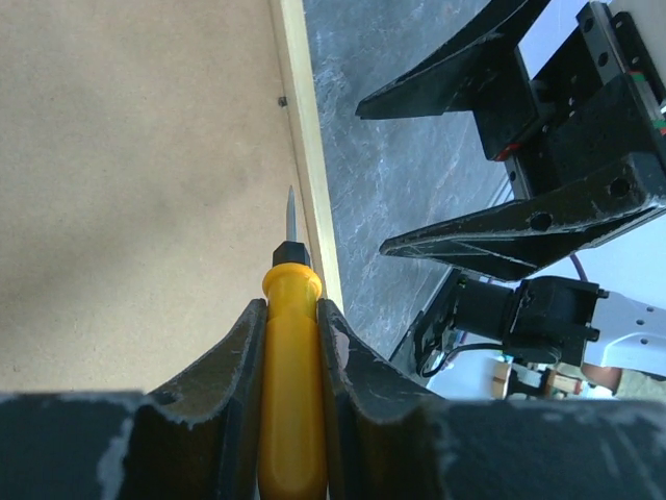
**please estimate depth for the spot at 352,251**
~32.5 cm

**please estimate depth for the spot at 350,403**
~6.7 cm

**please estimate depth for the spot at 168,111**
~16.2 cm

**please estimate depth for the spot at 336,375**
~8.5 cm

